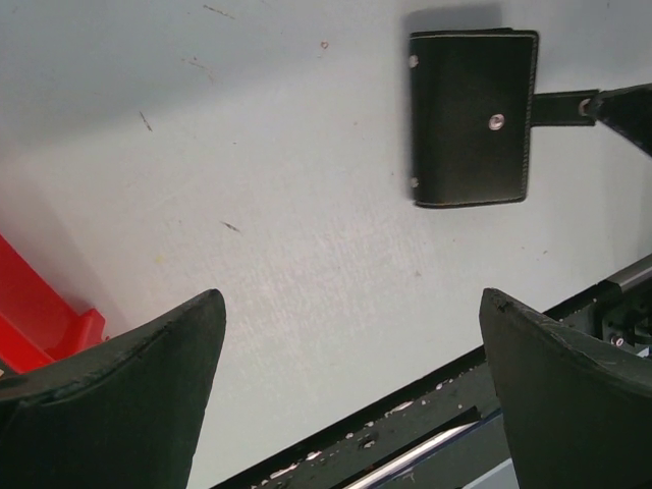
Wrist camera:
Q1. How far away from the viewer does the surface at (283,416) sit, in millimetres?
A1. 309

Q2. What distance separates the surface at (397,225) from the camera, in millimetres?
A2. 294

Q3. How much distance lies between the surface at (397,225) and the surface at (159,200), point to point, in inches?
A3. 5.8

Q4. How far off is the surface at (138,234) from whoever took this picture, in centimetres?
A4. 24.5

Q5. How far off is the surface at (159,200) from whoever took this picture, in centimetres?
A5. 24.3

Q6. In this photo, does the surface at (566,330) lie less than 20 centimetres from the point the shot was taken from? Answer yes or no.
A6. Yes.

